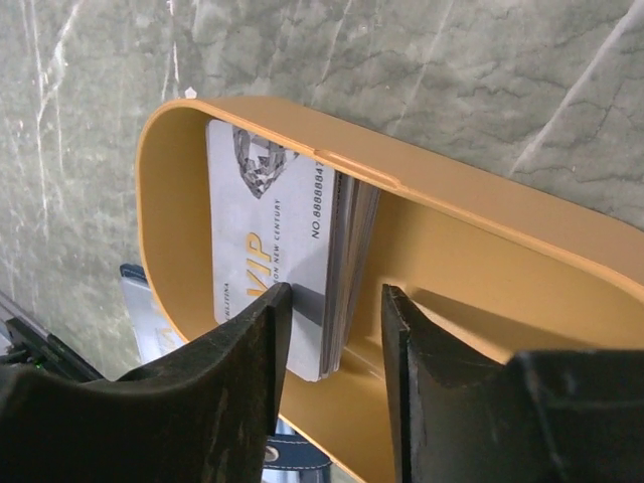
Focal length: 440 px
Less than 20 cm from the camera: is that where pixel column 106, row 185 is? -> no
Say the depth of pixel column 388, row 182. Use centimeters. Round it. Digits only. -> 10
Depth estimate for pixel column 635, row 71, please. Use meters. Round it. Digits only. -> 0.10
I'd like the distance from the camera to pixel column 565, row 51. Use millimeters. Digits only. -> 107
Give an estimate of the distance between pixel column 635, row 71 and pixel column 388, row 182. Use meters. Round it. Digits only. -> 0.07
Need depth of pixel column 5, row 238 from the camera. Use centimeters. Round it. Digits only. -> 45
